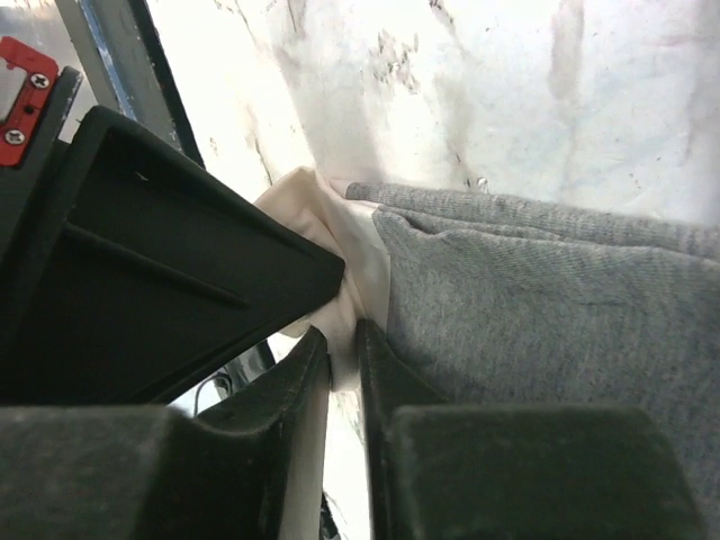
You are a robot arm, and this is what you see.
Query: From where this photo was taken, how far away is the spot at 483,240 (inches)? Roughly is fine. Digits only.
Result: 4
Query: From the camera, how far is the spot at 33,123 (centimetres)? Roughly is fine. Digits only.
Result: 7
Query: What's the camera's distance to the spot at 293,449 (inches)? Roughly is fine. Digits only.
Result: 3
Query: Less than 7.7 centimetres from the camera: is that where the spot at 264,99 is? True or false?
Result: false
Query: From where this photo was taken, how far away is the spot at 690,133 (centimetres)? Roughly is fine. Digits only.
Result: 7
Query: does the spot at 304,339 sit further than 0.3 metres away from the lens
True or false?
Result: false
